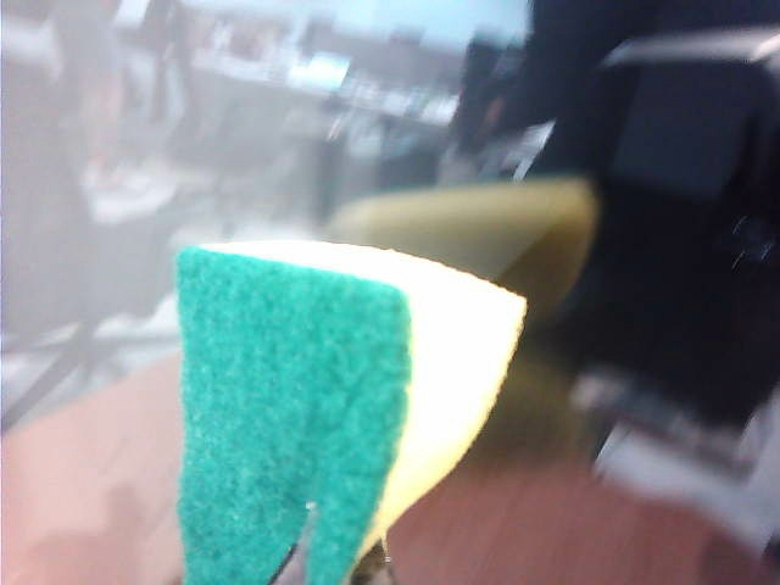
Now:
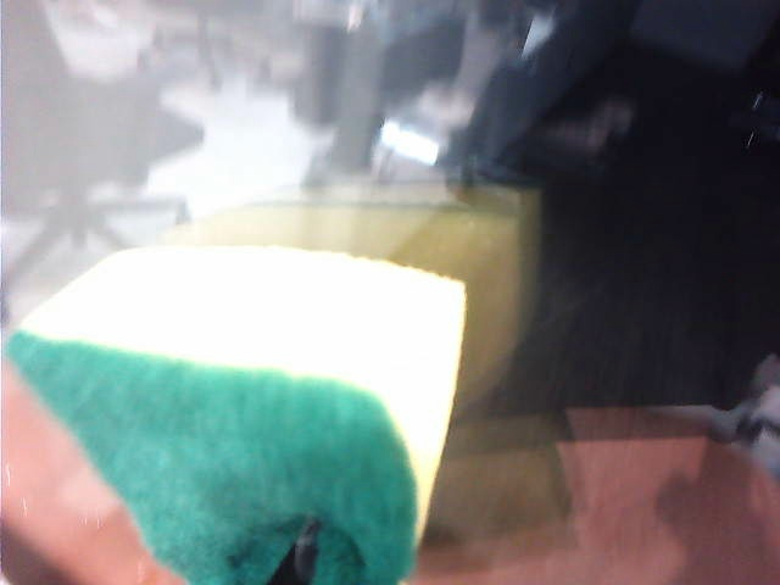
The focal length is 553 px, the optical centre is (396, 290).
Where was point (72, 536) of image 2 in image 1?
out of view
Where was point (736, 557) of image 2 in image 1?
out of view
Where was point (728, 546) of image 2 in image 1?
out of view
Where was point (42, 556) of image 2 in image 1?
out of view
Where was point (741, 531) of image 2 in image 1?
out of view
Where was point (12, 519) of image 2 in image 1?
out of view
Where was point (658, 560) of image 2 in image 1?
out of view
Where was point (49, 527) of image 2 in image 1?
out of view
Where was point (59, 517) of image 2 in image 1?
out of view
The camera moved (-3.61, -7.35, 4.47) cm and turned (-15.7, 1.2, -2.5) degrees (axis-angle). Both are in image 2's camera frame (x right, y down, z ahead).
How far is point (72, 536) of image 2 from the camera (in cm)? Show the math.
In image 1: out of view, so can't triangulate
Depth by eye ≈ 40.7 cm
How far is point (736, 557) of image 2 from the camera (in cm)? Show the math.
In image 1: out of view, so can't triangulate
Depth by eye ≈ 51.6 cm
